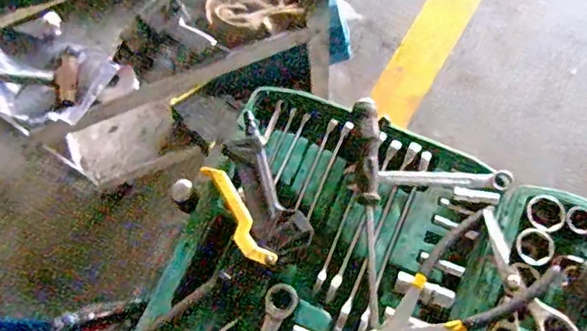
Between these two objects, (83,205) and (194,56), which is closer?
(194,56)

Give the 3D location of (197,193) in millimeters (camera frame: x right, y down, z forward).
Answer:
(-107, 32, 568)

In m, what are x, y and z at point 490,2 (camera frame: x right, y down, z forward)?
(0.609, -0.499, 1.577)

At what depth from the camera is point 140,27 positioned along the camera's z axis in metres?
1.06

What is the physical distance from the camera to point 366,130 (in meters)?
0.56

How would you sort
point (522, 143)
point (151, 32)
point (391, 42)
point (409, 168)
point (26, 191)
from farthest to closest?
point (391, 42) > point (522, 143) > point (26, 191) > point (151, 32) > point (409, 168)

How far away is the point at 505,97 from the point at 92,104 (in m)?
1.11

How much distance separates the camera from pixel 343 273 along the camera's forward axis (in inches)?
21.45

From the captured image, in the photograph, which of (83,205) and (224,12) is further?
(83,205)

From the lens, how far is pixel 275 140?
605 mm

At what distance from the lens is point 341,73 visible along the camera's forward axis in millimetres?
1624

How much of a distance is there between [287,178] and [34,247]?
99.0cm

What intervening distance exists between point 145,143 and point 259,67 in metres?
0.49

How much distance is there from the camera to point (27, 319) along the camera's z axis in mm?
1323

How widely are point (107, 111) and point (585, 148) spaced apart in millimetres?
1266

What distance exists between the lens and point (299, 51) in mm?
1111

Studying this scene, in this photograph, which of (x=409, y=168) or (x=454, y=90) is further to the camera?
(x=454, y=90)

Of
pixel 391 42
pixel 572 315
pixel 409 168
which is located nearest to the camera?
pixel 572 315

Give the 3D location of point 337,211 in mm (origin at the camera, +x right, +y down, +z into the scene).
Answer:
(50, 52, 570)

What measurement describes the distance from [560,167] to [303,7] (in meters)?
0.88

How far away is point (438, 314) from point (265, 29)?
73.0 centimetres

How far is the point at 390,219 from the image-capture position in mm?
563

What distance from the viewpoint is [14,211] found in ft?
4.08
